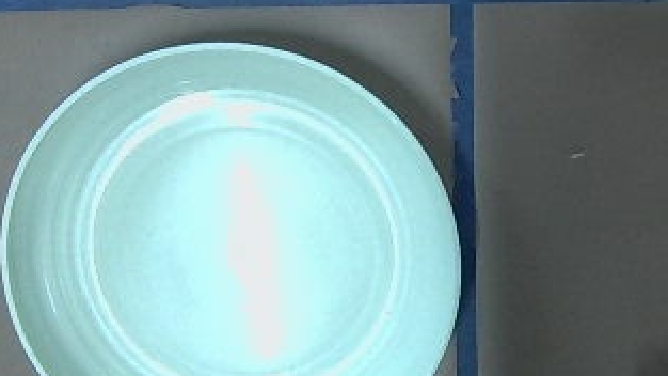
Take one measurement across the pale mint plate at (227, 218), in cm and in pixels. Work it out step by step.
True size: about 19.7 cm
Edge pixels: (3, 231), (459, 282)
Size in the image = sqrt((459 - 3)^2 + (282 - 231)^2) = 459 px
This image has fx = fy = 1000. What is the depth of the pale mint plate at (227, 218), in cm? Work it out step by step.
Depth = focal length * true size / size in the image = 1000 * 19.7 / 459 = 42.9 cm
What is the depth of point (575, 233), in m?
0.45
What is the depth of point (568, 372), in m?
0.47
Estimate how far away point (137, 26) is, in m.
0.43
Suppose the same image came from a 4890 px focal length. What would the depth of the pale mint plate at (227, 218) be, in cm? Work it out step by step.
Depth = focal length * true size / size in the image = 4890 * 19.7 / 459 = 209.9 cm
